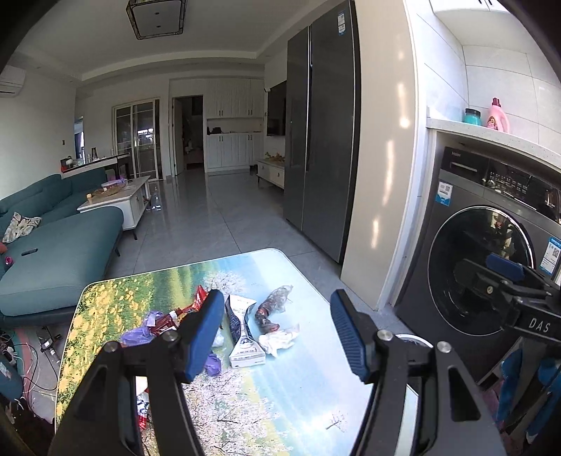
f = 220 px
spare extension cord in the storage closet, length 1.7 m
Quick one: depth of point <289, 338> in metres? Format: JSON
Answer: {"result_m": 0.33}
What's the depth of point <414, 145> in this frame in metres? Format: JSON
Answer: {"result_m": 0.65}
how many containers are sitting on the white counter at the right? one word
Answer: Two
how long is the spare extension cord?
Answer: 1.7 m
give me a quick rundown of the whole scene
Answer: A home interior with a grey tiled floor, a teal sofa on the left and tall dark cabinet-like doors near the middle. In front is a table with a colourful printed top holding crumpled wrappers and packaging, with black gripper parts at the photo's edge. A front-loading washer stands on the right, and white cabinets are visible at the back.
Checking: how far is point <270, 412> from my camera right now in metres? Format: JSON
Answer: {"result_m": 0.22}
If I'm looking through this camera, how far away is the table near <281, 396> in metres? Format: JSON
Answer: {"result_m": 0.24}
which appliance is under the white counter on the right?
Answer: a dark front-loading washing machine
